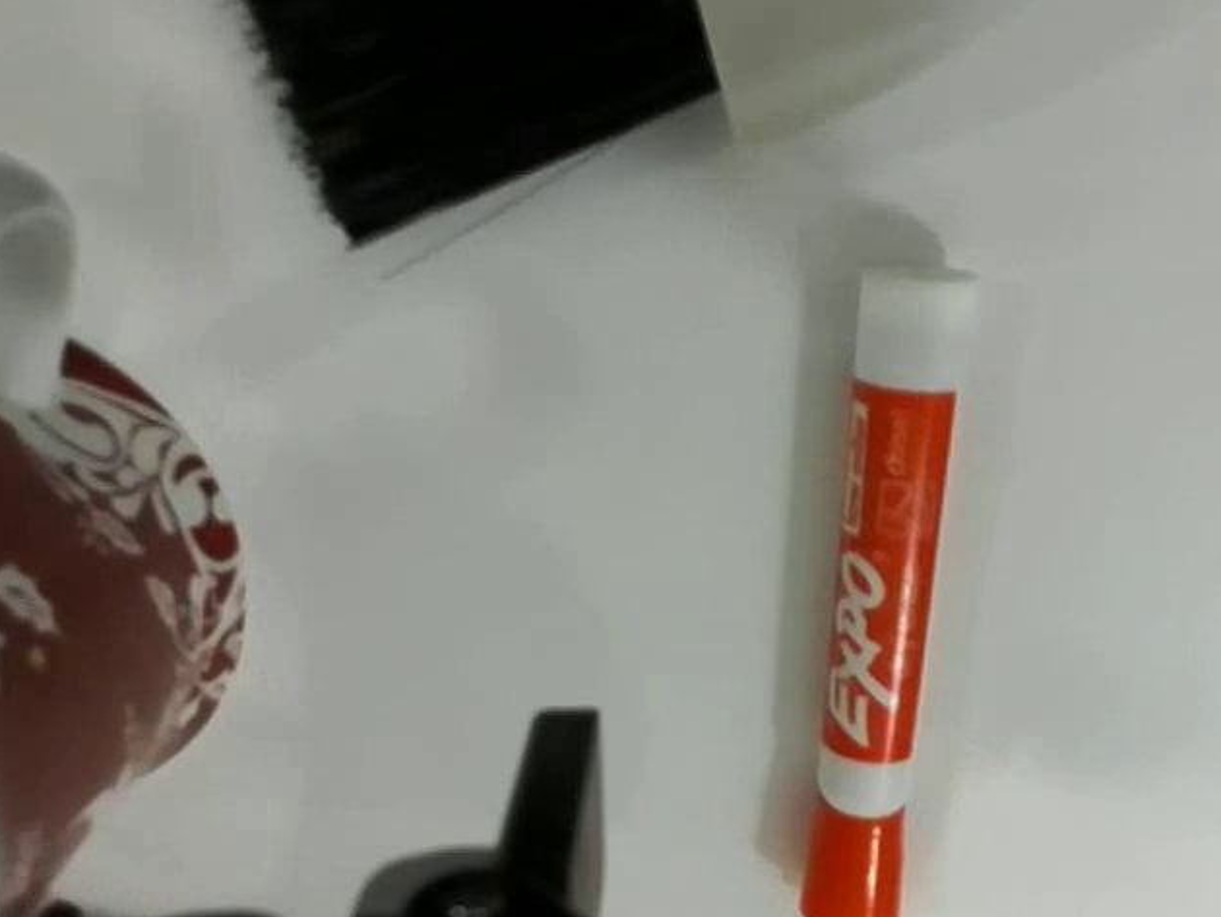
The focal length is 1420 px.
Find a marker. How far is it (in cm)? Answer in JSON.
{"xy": [894, 580], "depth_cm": 23.0}
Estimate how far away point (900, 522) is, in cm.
22.7
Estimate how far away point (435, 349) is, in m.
0.231
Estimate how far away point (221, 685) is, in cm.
24.7
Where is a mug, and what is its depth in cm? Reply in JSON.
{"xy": [64, 619], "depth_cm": 18.7}
